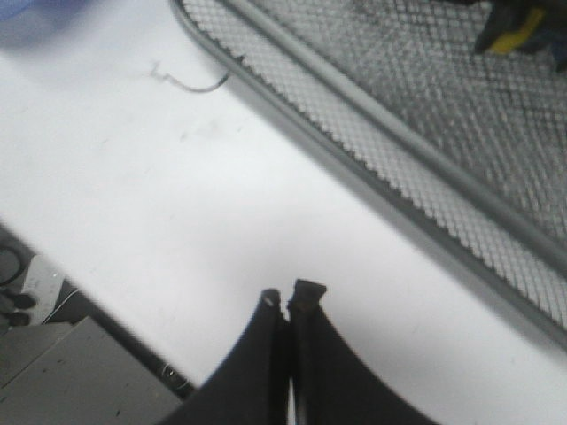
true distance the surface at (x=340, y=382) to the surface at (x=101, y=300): 6.9 inches
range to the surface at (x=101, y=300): 8.5 inches
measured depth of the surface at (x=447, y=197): 8.3 inches
